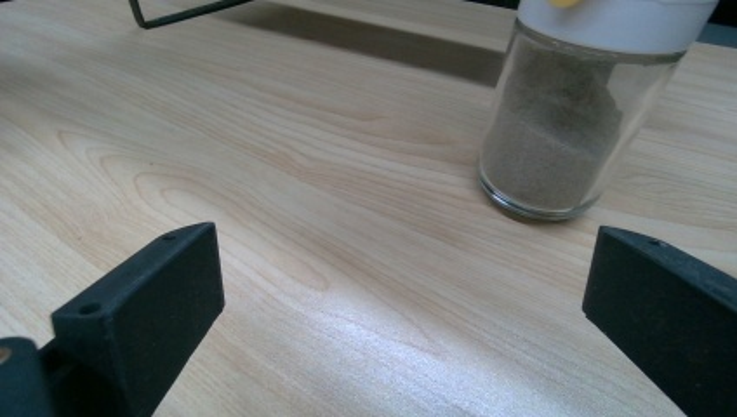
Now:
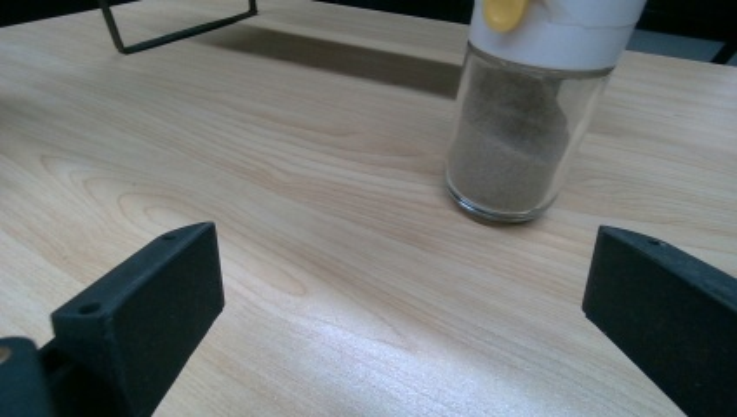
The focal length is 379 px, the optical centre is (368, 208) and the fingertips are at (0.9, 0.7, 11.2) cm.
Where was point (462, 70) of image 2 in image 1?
[507, 52]
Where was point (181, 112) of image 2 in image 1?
[201, 90]
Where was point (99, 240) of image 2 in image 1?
[114, 221]
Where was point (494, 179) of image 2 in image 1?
[535, 174]
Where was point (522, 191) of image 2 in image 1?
[565, 188]
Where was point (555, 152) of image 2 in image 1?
[605, 146]
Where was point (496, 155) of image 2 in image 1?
[539, 147]
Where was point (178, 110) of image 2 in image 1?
[197, 88]
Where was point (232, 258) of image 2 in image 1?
[250, 246]
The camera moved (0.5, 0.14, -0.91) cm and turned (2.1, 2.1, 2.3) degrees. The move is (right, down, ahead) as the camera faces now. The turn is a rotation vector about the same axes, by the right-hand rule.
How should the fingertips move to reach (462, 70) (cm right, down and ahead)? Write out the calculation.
Match in image 1: (507, 52)
Lens distortion: small
Without the rotation = (507, 52) rotated by (-2.1, -2.1, -2.3) degrees = (484, 65)
Disparity in x = 484 - 462 = 22 px
Pixels from centre = 484 - 368 = 116 px
Depth = (focal length · move right - pixels from centre · move ahead) / disparity = (379 · 0.5 - 116 · (-0.91)) / 22 = (189.5 - (-105.56)) / 22 = 295.06 / 22 = 13.4 cm
Right of the camera = (x - centre x) · depth / focal length = (462 - 368) · 13.4 / 379 = 3.3 cm
Down from the camera = (y - centre y) · depth / focal length = (70 - 208) · 13.4 / 379 = -4.9 cm
Offset = (right, down, depth) - fingertips = (3.3, -4.9, 13.4) - (0.9, 0.7, 11.2) = (2.4, -5.6, 2.2) cm
Between the fingers? no
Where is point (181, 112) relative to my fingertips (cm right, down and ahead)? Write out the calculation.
Match in image 1: (201, 90)
Lens distortion: small
Without the rotation = (201, 90) rotated by (-2.1, -2.1, -2.3) degrees = (182, 110)
Disparity in y = 110 - 112 = -2 px, too small to triangulate
Estimated depth ≈ 21.5 cm
Right of the camera = (x - centre x) · depth / focal length = (181 - 368) · 21.5 / 379 = -10.6 cm
Down from the camera = (y - centre y) · depth / focal length = (112 - 208) · 21.5 / 379 = -5.4 cm
Offset = (right, down, depth) - fingertips = (-10.6, -5.4, 21.5) - (0.9, 0.7, 11.2) = (-11.5, -6.1, 10.3) cm
Between the fingers? no
